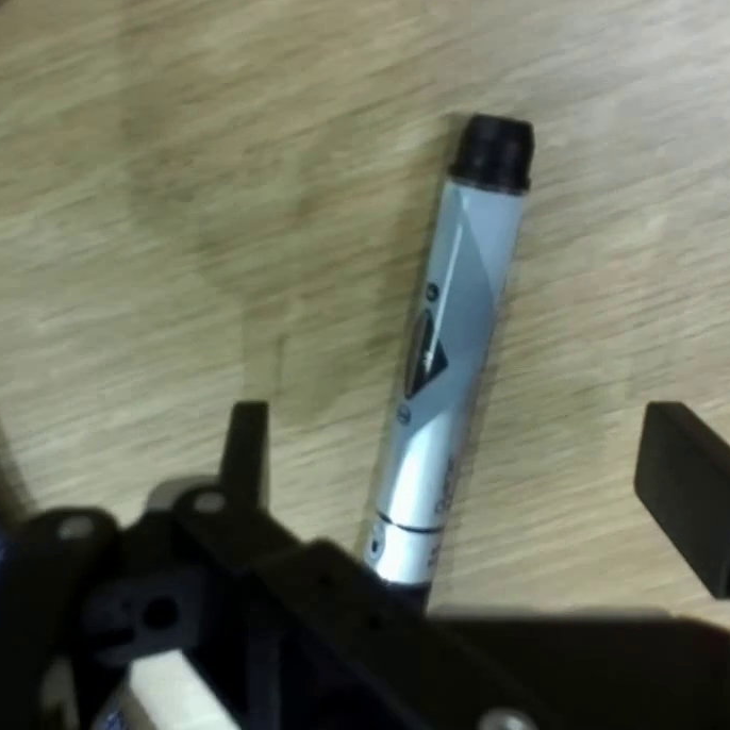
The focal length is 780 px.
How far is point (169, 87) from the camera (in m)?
0.150
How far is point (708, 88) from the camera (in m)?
0.153
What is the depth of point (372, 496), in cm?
18.0
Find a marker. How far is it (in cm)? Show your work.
Location: (455, 357)
Edge pixels: (412, 349), (484, 365)
Size in pixels = sqrt((484 - 412)^2 + (365 - 349)^2) = 74 px
True size: about 1.4 cm
Distance from the camera = focal length * true size / size in pixels = 780 * 1.4 / 74 = 14.8 cm
